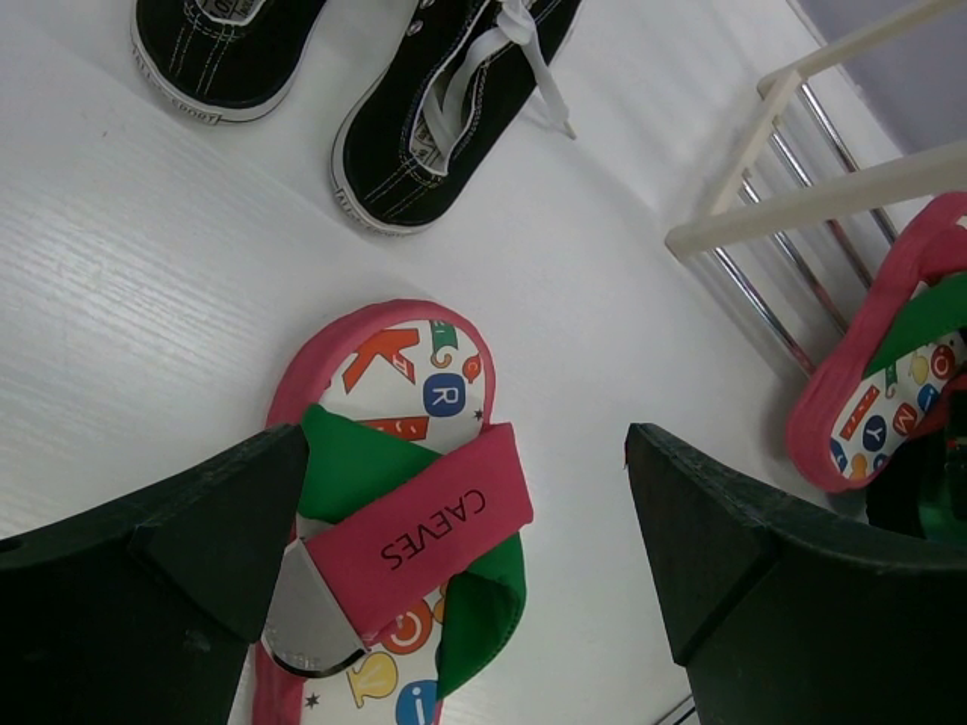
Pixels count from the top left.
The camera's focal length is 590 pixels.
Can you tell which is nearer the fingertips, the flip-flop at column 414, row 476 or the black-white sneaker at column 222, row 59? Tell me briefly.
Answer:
It's the flip-flop that's closer.
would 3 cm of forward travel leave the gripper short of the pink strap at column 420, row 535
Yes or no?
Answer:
No
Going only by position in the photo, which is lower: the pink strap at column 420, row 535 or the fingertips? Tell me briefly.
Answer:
The pink strap at column 420, row 535 is lower in the photo.
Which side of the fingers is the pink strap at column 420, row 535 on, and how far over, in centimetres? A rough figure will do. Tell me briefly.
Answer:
Around 2 cm left.
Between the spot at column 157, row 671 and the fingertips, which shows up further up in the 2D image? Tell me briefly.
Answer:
The fingertips are further up in the 2D image.
